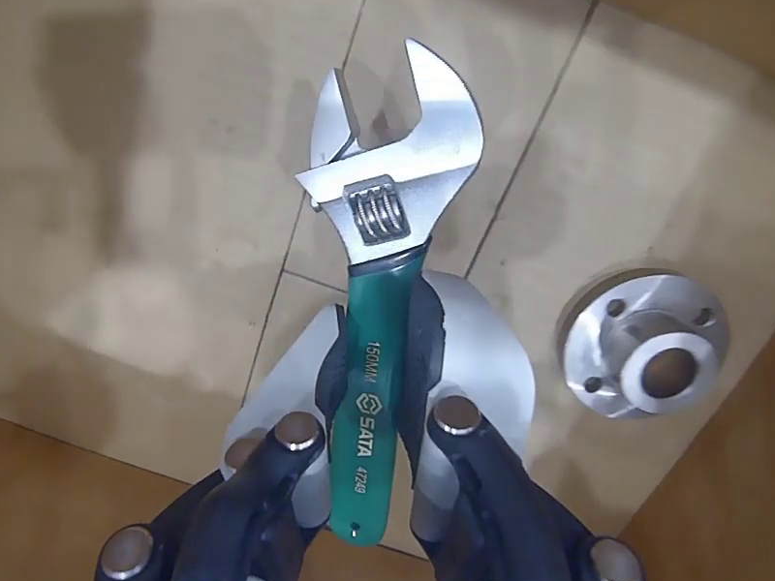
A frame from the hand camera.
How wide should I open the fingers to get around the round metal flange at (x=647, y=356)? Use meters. About 0.059 meters.
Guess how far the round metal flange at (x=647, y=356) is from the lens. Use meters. About 0.150 meters.
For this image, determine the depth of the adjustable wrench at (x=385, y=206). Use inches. About 4.4 inches.
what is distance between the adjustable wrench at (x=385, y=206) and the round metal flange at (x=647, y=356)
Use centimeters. About 10.3 centimeters.
